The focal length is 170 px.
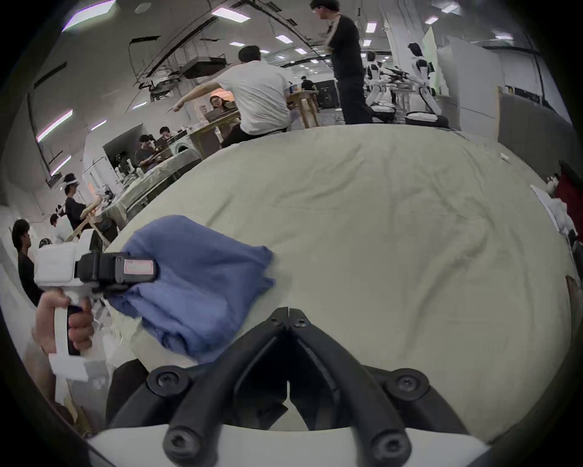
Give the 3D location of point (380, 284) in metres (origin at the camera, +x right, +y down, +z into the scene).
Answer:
(0.100, 0.057, 0.173)

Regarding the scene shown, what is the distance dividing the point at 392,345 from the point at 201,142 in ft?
9.21

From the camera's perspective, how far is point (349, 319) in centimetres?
15.3

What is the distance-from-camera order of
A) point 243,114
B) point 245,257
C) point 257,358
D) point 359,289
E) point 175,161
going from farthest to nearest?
1. point 175,161
2. point 243,114
3. point 245,257
4. point 359,289
5. point 257,358

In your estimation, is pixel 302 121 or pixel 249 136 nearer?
pixel 249 136

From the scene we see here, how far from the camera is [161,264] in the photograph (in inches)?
7.14

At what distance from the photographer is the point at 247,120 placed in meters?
1.18

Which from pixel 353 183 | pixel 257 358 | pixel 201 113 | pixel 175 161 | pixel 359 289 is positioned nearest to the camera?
pixel 257 358

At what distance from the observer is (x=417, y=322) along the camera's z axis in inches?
4.93

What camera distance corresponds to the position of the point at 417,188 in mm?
275

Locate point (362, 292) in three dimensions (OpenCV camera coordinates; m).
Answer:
(0.078, 0.064, 0.172)

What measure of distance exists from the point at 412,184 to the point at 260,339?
0.37 meters

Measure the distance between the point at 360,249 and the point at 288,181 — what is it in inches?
10.26

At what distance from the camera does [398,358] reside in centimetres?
10.8

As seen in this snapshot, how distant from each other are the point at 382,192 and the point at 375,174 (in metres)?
0.08

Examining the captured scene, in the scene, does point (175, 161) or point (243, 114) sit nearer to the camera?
point (243, 114)

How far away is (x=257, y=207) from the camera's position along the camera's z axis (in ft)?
1.16

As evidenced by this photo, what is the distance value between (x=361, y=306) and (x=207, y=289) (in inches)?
6.88

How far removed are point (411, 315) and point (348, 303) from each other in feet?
0.23

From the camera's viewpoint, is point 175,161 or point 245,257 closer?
point 245,257

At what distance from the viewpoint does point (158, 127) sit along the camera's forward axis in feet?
14.66

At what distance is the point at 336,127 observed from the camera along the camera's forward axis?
0.80 meters

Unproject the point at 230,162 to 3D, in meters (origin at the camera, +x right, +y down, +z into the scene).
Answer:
(-0.291, -0.334, 0.740)
